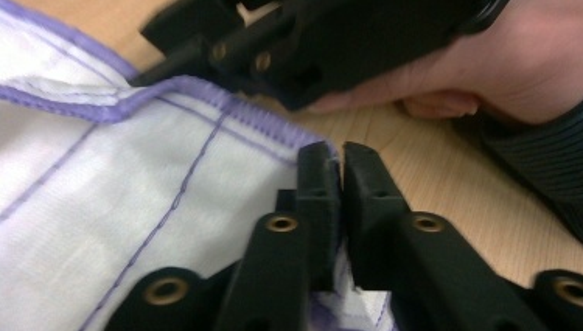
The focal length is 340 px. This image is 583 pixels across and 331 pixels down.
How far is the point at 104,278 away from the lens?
0.096m

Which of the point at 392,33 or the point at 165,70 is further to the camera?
the point at 165,70

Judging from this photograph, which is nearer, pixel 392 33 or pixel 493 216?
pixel 392 33

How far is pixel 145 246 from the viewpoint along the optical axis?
102 millimetres

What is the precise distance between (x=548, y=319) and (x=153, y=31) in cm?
15.9

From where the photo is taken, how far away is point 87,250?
0.099m

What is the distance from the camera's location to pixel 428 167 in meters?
0.158

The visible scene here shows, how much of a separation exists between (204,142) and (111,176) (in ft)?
0.107

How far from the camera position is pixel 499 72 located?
101 mm

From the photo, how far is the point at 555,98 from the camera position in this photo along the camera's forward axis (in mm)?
107

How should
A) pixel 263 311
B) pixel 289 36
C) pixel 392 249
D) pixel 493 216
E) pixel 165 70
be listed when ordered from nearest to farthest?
pixel 263 311 → pixel 392 249 → pixel 289 36 → pixel 165 70 → pixel 493 216

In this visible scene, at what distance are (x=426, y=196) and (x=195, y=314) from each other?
0.123 meters

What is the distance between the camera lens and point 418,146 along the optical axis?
0.162 meters

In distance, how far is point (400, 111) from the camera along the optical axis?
0.170 m

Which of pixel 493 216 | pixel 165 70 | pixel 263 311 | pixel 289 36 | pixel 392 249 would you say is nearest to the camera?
pixel 263 311

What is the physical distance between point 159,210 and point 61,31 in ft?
0.358

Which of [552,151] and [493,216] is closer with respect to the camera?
[552,151]

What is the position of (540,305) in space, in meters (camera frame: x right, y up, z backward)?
(0.041, -0.023, -0.054)

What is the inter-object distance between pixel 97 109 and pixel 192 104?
0.032 metres

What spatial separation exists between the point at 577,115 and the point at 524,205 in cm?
6.2

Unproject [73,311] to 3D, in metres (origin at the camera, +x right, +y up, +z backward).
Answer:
(-0.065, -0.044, -0.104)

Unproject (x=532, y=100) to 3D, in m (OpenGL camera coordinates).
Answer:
(0.081, 0.022, -0.110)

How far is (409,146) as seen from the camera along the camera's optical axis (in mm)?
161
